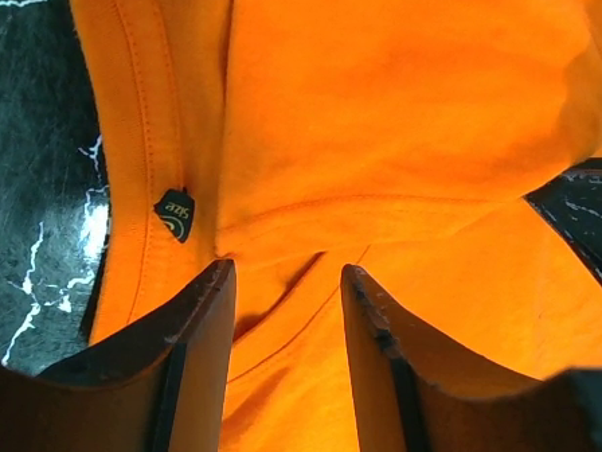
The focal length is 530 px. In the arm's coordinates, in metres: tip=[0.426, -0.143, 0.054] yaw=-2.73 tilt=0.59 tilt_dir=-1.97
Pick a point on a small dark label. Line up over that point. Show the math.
Small dark label: pixel (175, 209)
Going straight down, the gripper lands at: (254, 234)
Offset right in the image ≈ -0.024 m
Offset up in the image ≈ 0.013 m
Image right, in the arm's axes = (cos(yaw), sin(yaw)) = (cos(-2.73), sin(-2.73)) = (-0.916, -0.400)
Image up, in the arm's axes = (-sin(yaw), cos(yaw)) = (0.400, -0.916)
Move = offset right × image right + offset up × image up = -0.024 × (-0.916, -0.400) + 0.013 × (0.400, -0.916) = (0.027, -0.002) m
Target = tip + move = (0.426, -0.143) + (0.027, -0.002) = (0.453, -0.145) m
Distance to move = √(0.027² + (-0.002)²) = 0.027 m
Lined up already (within 0.02 m)? 0.027 ≥ 0.02, so no
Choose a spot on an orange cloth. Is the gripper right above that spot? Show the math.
Orange cloth: pixel (360, 62)
Going straight down, the gripper lands at: (254, 234)
Offset right in the image ≈ 0.041 m
Offset up in the image ≈ 0.051 m
Image right, in the arm's axes = (cos(yaw), sin(yaw)) = (cos(-2.73), sin(-2.73)) = (-0.916, -0.400)
Image up, in the arm's axes = (-sin(yaw), cos(yaw)) = (0.400, -0.916)
Move = offset right × image right + offset up × image up = 0.041 × (-0.916, -0.400) + 0.051 × (0.400, -0.916) = (-0.017, -0.063) m
Target = tip + move = (0.426, -0.143) + (-0.017, -0.063) = (0.409, -0.206) m
Distance to move = √((-0.017)² + (-0.063)²) = 0.065 m
Lined up (within 0.02 m)? 0.065 ≥ 0.02, so no
